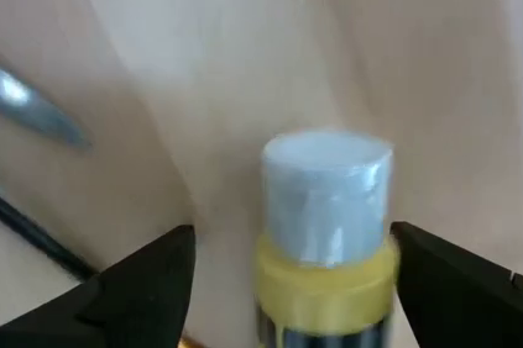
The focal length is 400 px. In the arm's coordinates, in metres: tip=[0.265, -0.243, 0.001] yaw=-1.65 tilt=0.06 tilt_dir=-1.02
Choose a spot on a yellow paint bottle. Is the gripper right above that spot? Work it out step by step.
Yellow paint bottle: pixel (327, 272)
Going straight down, the gripper lands at: (301, 244)
Offset right in the image ≈ 0.003 m
Offset up in the image ≈ 0.003 m
Image right, in the arm's axes = (cos(yaw), sin(yaw)) = (cos(-1.65), sin(-1.65)) = (-0.079, -0.997)
Image up, in the arm's axes = (-sin(yaw), cos(yaw)) = (0.997, -0.079)
Move = offset right × image right + offset up × image up = 0.003 × (-0.079, -0.997) + 0.003 × (0.997, -0.079) = (0.003, -0.003) m
New position = tip + move = (0.265, -0.243) + (0.003, -0.003) = (0.268, -0.246) m
Distance to move = √(0.003² + (-0.003)²) = 0.004 m
Lined up (within 0.02 m)? 0.004 < 0.02, so yes
